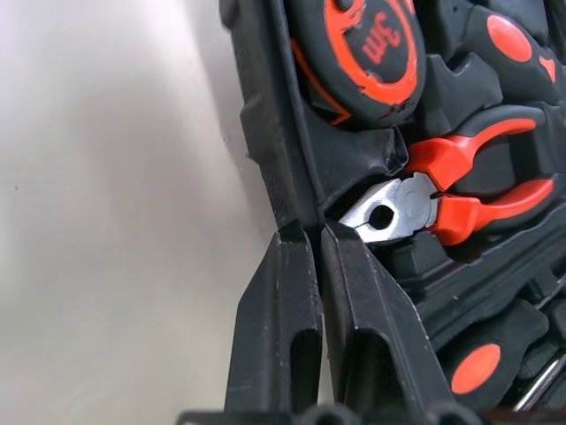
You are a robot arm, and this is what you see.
The nearer to the camera, of the point at (362,185) and the point at (341,249), is the point at (341,249).
Between the pliers seen at (456,219) and the point at (304,214), the one that lies farther from the camera is the pliers seen at (456,219).
Looking through the camera, the tape measure seen at (367,49) is about 3.8 inches away.
The point at (426,132) sits 4.8 inches from the camera.
The camera sees the point at (455,330) at a depth of 4.8 inches.
Taking depth into account, the pliers seen at (456,219) and the tape measure seen at (367,49) are 2.6 inches apart.
